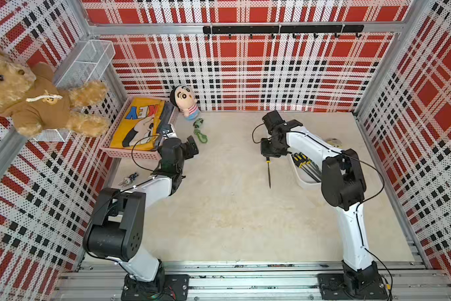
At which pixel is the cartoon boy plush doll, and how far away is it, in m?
(184, 97), 1.103 m
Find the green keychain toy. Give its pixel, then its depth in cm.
(203, 138), 114.0 cm
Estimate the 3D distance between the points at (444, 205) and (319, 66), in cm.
68.6
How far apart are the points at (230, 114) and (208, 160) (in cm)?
31.9
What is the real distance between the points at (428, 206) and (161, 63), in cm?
116.6
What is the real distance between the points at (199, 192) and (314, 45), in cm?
76.5
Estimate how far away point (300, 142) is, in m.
0.704
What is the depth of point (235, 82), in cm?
116.2
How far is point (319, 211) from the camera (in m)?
0.920
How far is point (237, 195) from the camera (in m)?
0.955
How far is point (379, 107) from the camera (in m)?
1.128
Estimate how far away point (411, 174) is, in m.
0.918
